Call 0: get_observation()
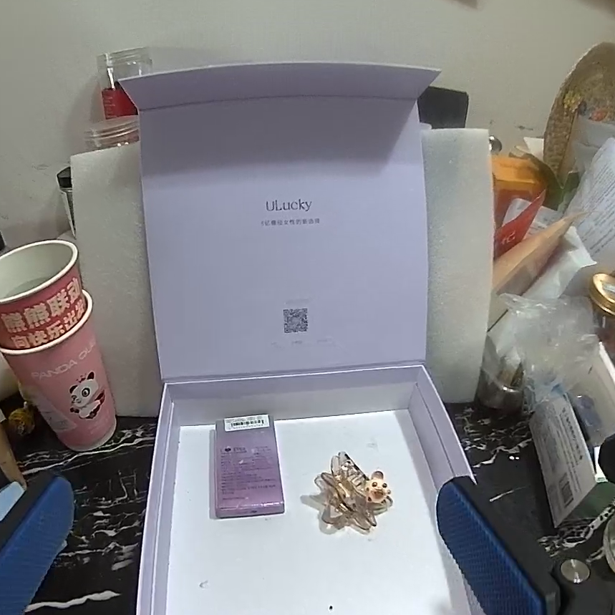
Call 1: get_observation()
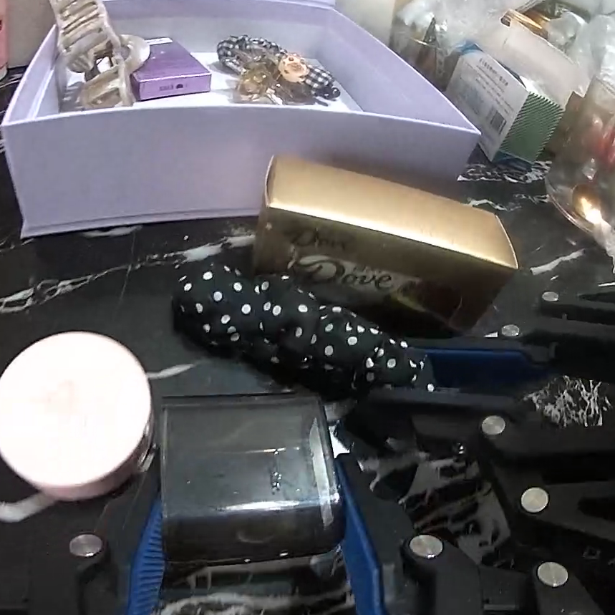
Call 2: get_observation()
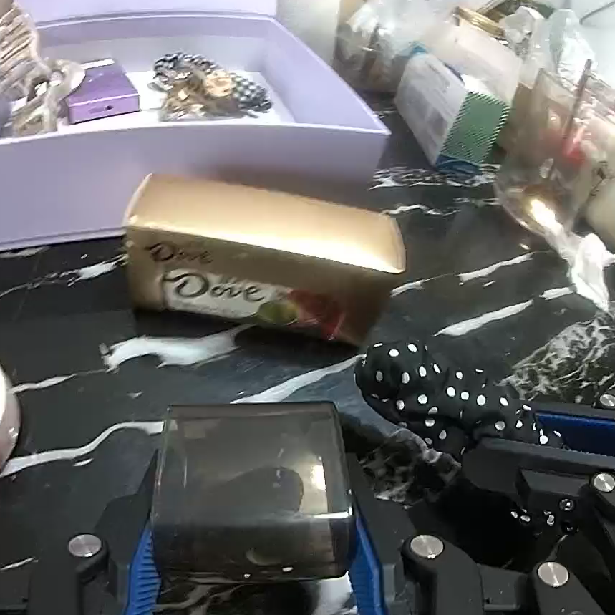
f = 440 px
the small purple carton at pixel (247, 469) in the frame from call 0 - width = 5.6cm
